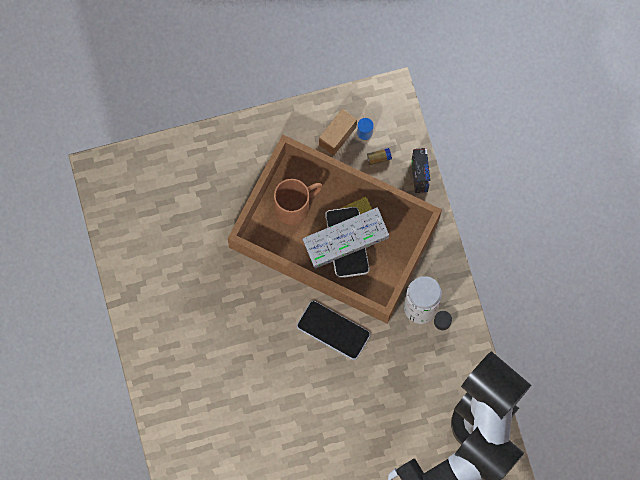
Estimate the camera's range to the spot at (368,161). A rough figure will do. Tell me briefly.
Depth: 411 centimeters.
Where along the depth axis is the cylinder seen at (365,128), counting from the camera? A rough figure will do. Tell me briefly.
Roughly 409 centimeters.
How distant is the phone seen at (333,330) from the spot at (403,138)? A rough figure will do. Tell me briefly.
Around 46 centimeters.
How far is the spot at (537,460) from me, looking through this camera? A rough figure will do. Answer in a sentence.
The spot at (537,460) sits about 472 centimeters away.
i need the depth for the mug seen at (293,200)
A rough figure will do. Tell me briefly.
409 centimeters.
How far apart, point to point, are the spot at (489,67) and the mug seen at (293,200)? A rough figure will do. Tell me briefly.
About 112 centimeters, straight-line.
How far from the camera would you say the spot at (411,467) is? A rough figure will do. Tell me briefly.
Close to 356 centimeters.
